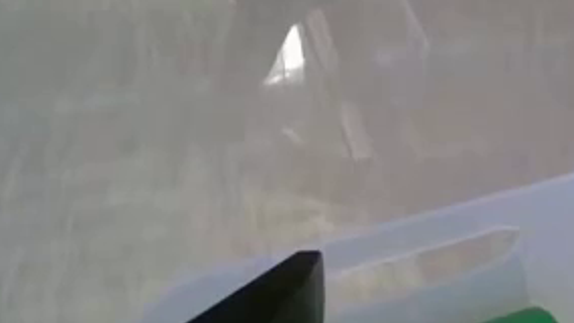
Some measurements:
> camera to the spot at (429, 101) distance pls
Roughly is fine.
11 inches
> what is distance between the spot at (447, 114) and the spot at (124, 51)
Roughly is fine.
6 inches
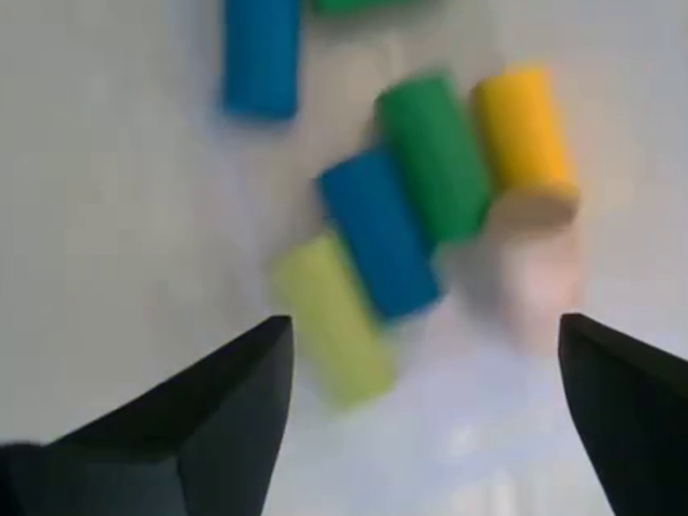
> camera to the spot at (578, 455) distance pls
Roughly is fine.
9 inches
> what is distance between the spot at (629, 4) and the spot at (643, 367)
Roughly is fine.
9 inches
